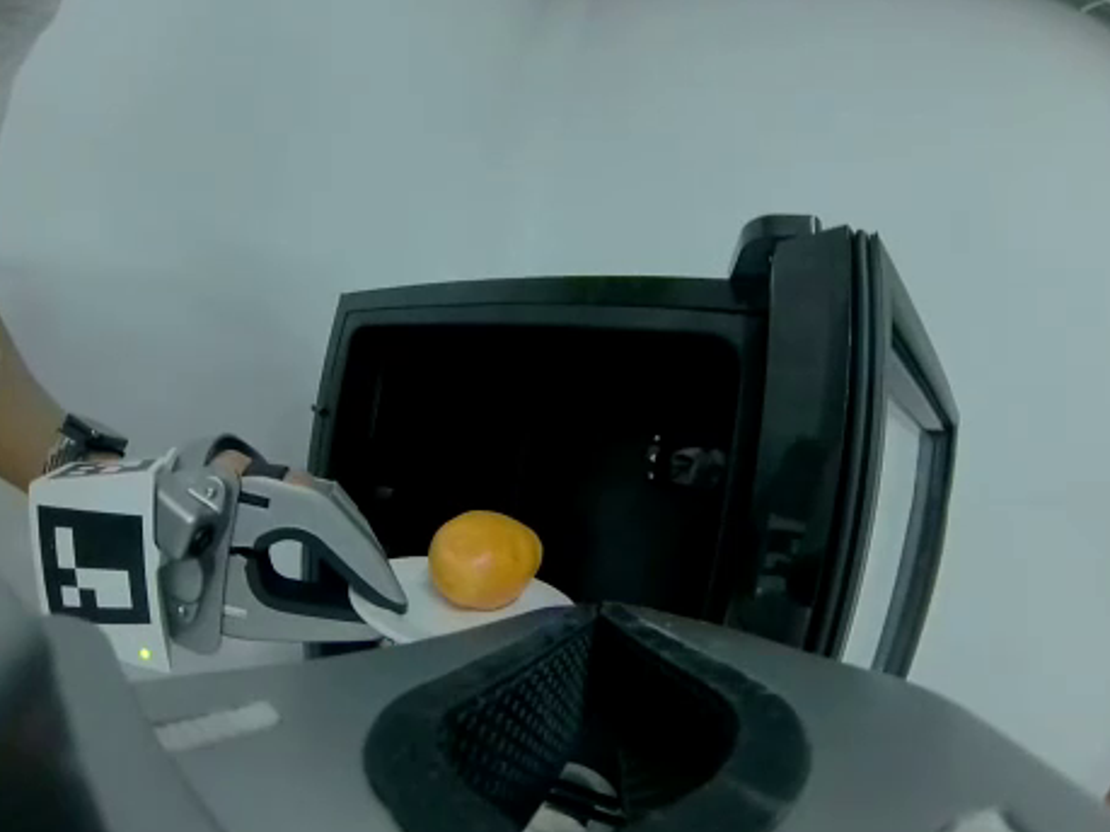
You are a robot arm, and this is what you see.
<question>What distance separates the orange food seen at column 487, row 557 from the camera? [meters] Answer in JSON.</question>
<answer>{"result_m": 0.211}</answer>
<question>0.1 m wide hole, the orange food seen at column 487, row 557 pass or not
Answer in JSON.</question>
<answer>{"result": true}</answer>
